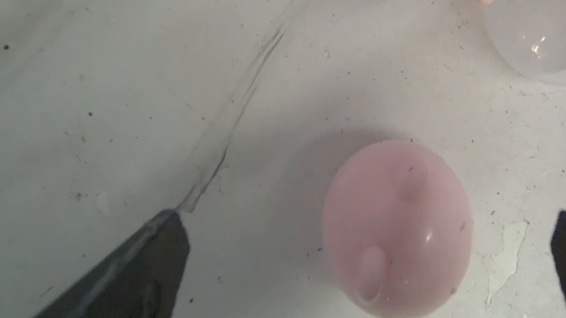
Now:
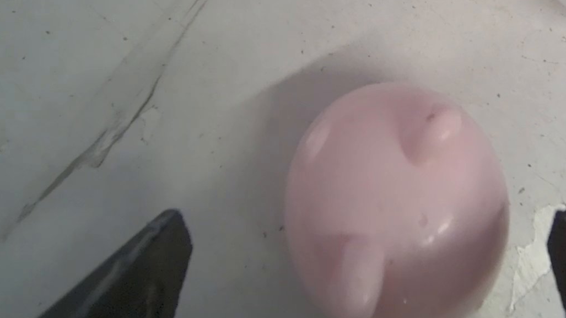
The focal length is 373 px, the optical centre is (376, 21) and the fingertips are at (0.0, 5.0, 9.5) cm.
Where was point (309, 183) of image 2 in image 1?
[337, 214]
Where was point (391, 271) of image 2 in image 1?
[391, 268]
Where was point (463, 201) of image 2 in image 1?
[440, 223]
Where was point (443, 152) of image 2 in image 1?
[422, 190]
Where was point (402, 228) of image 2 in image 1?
[398, 242]
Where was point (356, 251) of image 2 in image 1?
[369, 257]
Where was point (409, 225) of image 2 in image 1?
[403, 239]
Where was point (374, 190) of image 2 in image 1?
[379, 217]
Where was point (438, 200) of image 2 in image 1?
[422, 223]
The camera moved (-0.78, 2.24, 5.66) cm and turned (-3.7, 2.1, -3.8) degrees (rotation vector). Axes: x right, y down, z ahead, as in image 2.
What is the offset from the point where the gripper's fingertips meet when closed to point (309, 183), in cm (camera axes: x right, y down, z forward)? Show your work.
Same point in image 1: (337, 214)
Lens distortion: small
Without the rotation = (337, 214) rotated by (3.7, -2.1, 3.8) degrees = (313, 182)
Shift in x = 313 - 309 = 4 px, too small to triangulate
Depth ≈ 9.3 cm
Right of the camera ≈ -1.7 cm
Down from the camera ≈ 3.8 cm
Offset = (right, down, depth) - fingertips = (-1.7, 3.8, 9.3) - (0.0, 5.0, 9.5) = (-1.7, -1.2, -0.2) cm
If I closed now, would that point be between the fingertips? maybe
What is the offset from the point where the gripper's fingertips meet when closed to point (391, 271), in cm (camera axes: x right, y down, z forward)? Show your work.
Same point in image 1: (391, 268)
Lens distortion: small, but non-square pixels can throw off triangulation
Depth ≈ 8.2 cm
Right of the camera ≈ 0.3 cm
Down from the camera ≈ 5.2 cm
Offset = (right, down, depth) - fingertips = (0.3, 5.2, 8.2) - (0.0, 5.0, 9.5) = (0.3, 0.2, -1.3) cm
If I closed now, would that point be between the fingertips? yes
